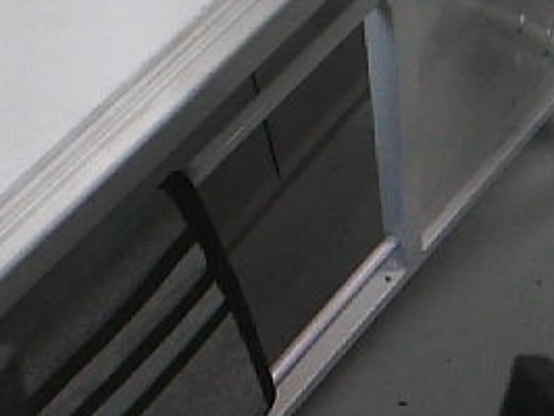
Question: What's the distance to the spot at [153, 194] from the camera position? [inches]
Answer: Around 17.0 in

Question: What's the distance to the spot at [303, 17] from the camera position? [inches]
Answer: Around 15.7 in

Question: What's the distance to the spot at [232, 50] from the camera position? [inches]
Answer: Around 13.4 in

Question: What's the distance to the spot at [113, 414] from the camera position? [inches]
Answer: Around 19.5 in

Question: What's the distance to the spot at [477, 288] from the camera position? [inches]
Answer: Around 46.5 in

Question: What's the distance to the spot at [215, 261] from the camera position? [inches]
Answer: Around 19.3 in

